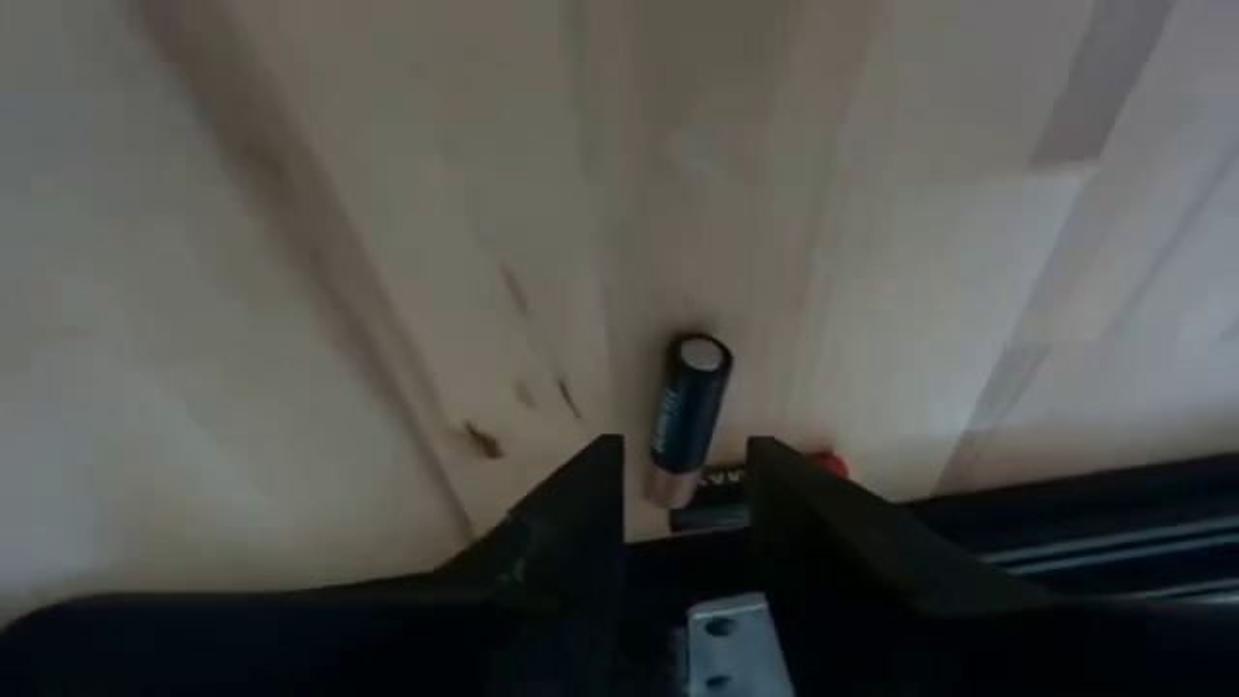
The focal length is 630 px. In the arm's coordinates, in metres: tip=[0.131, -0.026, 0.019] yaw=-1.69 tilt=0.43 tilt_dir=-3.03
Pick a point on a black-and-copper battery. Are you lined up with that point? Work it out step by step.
Black-and-copper battery: pixel (694, 364)
Spot straight below the gripper: (663, 353)
Error right in the image ≈ 0.006 m
Error up in the image ≈ 0.001 m
Image right, in the arm's axes = (cos(yaw), sin(yaw)) = (cos(-1.69), sin(-1.69)) = (-0.119, -0.993)
Image up, in the arm's axes = (-sin(yaw), cos(yaw)) = (0.993, -0.119)
Move = error right * image right + error up * image up = 0.006 * (-0.119, -0.993) + 0.001 * (0.993, -0.119) = (0.000, -0.006) m
Target = tip + move = (0.131, -0.026) + (0.000, -0.006) = (0.131, -0.032) m
Distance to move = sqrt(0.000^2 + (-0.006)^2) = 0.006 m
Lined up (within 0.02 m)? 0.006 < 0.02, so yes
